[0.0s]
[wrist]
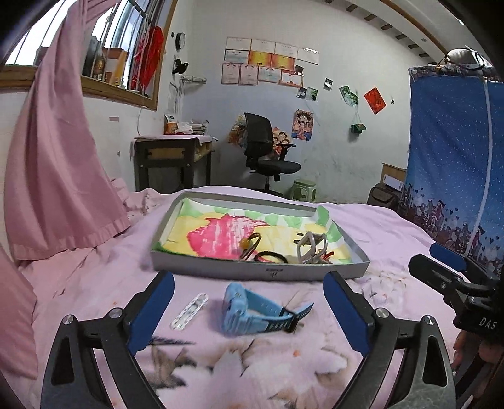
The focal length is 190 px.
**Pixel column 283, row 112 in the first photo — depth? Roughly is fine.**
about 79 in

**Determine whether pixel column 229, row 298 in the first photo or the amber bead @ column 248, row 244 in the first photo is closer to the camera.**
pixel column 229, row 298 in the first photo

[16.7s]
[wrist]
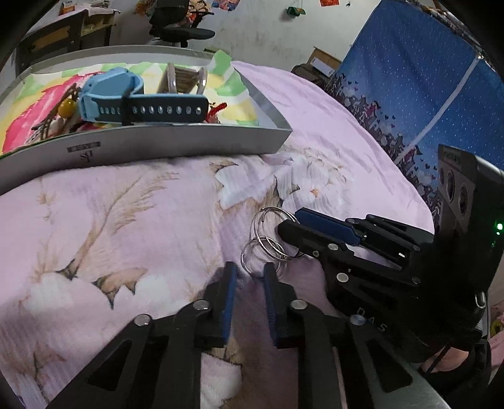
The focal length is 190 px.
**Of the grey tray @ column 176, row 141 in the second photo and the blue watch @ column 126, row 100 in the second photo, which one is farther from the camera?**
the grey tray

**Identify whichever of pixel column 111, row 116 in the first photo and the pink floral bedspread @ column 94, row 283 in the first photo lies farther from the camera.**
pixel column 111, row 116 in the first photo

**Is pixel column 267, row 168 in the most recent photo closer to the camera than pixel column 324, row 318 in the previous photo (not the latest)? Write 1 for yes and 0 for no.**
1

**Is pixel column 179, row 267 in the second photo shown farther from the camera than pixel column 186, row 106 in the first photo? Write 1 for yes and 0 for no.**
0

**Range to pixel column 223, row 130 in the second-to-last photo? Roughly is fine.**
about 80 in

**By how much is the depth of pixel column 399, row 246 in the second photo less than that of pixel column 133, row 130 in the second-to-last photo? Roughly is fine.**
31 in

